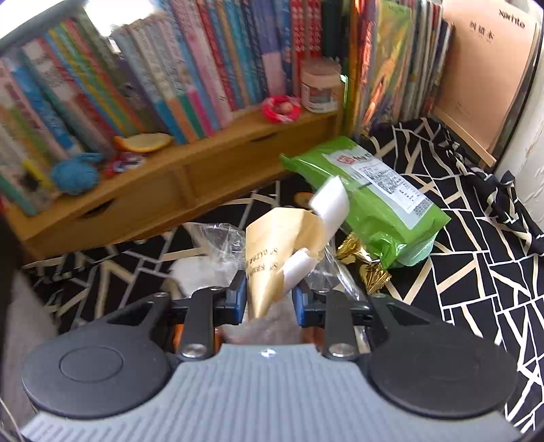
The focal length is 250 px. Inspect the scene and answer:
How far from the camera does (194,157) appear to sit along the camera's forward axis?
0.283 meters

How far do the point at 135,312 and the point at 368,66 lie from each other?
0.354m

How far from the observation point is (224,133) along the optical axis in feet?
0.985

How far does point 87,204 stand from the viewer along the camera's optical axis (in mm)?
242

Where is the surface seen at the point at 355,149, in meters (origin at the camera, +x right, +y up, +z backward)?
(0.116, 0.089, -0.318)

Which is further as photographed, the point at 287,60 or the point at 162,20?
the point at 287,60

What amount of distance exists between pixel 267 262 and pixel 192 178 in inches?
8.85

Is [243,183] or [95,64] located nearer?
[95,64]

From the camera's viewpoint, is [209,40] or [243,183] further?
[243,183]

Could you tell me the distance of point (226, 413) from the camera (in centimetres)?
3.7

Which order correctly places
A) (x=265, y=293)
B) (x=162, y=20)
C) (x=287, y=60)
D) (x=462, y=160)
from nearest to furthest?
(x=265, y=293), (x=162, y=20), (x=287, y=60), (x=462, y=160)

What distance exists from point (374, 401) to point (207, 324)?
0.168 feet

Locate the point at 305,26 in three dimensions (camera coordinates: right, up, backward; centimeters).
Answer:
(4.8, 25.2, -26.5)

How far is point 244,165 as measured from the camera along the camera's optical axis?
34.2 centimetres

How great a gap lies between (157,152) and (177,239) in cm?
11.2

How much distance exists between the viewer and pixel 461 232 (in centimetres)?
27.8

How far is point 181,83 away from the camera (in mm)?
234

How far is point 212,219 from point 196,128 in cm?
11.5

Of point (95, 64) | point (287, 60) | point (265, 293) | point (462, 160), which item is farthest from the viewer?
point (462, 160)

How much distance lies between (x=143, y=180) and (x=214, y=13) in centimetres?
20.9

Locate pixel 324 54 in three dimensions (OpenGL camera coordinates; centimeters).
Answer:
(7.9, 22.9, -30.0)

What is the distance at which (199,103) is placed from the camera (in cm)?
26.4

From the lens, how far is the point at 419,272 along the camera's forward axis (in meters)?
0.250
